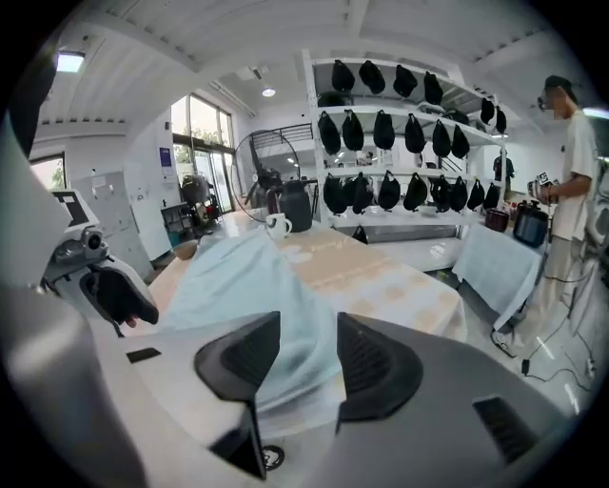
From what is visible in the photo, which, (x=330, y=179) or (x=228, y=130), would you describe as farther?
(x=228, y=130)

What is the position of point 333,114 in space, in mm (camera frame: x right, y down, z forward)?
(171, -840, 756)

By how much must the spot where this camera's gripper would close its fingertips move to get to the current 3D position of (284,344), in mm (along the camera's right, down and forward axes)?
(-25, 88, 66)

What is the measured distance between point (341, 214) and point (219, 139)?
6.03 metres

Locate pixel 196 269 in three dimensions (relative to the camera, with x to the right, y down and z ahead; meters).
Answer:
(-0.349, 0.085, 0.383)

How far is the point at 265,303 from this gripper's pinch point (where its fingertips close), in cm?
17.1

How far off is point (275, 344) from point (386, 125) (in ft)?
3.74

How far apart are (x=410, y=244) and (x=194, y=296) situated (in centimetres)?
202.1

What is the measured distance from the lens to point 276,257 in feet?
1.34

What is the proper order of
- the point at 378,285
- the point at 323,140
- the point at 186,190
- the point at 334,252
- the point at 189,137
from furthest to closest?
1. the point at 189,137
2. the point at 186,190
3. the point at 323,140
4. the point at 334,252
5. the point at 378,285

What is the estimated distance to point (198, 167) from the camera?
3.54 m

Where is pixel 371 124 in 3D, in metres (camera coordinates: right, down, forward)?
(0.516, -0.950, 0.908)

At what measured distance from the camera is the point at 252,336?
0.213 feet

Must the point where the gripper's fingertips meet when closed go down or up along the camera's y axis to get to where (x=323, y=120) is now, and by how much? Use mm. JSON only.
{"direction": "up", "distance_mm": 804}

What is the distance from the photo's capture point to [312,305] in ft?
0.78

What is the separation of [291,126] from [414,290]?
721.4 centimetres

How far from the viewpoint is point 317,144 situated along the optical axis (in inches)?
33.37

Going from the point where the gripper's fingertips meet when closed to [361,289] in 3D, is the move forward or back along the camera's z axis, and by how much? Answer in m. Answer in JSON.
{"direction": "forward", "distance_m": 0.152}

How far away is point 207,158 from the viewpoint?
3883 mm

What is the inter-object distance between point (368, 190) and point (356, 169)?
6.64 inches

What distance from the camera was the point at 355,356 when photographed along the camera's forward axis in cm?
7.1

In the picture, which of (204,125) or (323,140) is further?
(204,125)

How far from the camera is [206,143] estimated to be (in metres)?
3.70

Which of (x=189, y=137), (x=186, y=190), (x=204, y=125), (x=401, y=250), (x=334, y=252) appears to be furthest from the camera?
(x=204, y=125)

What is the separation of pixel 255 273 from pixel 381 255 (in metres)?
0.33

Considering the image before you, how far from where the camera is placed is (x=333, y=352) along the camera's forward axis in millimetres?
155

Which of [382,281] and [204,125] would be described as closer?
[382,281]
